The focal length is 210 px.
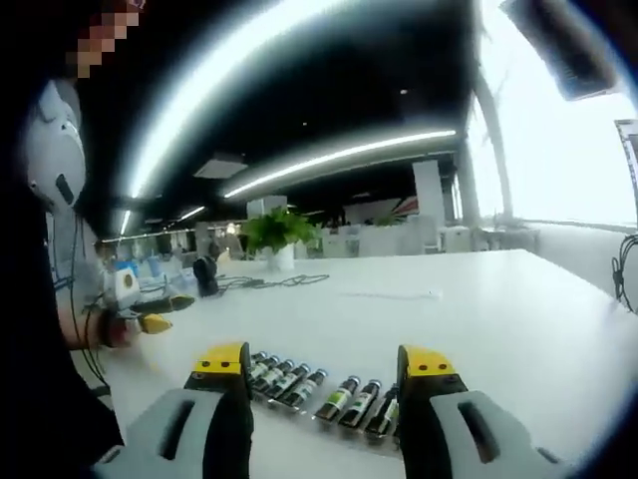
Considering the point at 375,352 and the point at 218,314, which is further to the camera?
the point at 218,314

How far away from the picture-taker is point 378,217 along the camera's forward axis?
15.731 feet

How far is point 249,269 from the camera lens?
114.4cm

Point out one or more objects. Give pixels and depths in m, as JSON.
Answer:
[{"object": "potted plant", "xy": [274, 237], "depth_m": 0.976}]

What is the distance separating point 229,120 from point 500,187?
12.091 feet

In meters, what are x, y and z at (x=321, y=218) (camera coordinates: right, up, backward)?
(-0.207, 0.681, -5.130)

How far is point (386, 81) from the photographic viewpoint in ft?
6.858

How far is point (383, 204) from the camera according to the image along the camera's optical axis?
4771 mm

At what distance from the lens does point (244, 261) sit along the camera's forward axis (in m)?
1.569

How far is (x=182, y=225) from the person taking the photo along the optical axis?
16.348 feet

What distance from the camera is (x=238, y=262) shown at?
4.920 ft

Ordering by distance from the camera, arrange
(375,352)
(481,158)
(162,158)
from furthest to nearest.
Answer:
(162,158), (481,158), (375,352)

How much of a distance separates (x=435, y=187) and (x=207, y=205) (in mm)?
5839

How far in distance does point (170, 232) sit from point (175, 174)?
2268mm

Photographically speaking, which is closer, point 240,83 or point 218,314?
point 218,314

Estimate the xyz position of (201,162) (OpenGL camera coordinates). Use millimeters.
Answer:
(-2478, 1621, -3310)

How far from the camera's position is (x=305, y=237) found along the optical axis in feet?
3.365

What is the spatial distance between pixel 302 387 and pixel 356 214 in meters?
4.876
